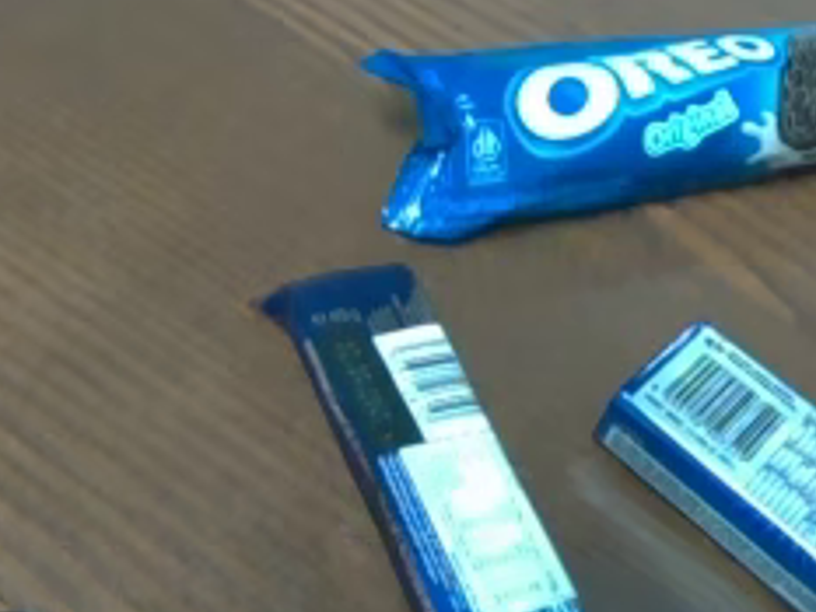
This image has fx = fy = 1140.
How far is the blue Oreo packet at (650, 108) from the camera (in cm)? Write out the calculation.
True size ≈ 4.6 cm
Edge pixels: (642, 35), (661, 198)
Size in pixels = √((661 - 642)² + (198 - 35)²) = 164 px
Distance from the camera = focal length · true size / size in pixels = 1140 · 4.6 / 164 = 32.0 cm
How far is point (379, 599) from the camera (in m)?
0.23
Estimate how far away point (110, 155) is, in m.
0.29
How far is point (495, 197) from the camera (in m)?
0.29
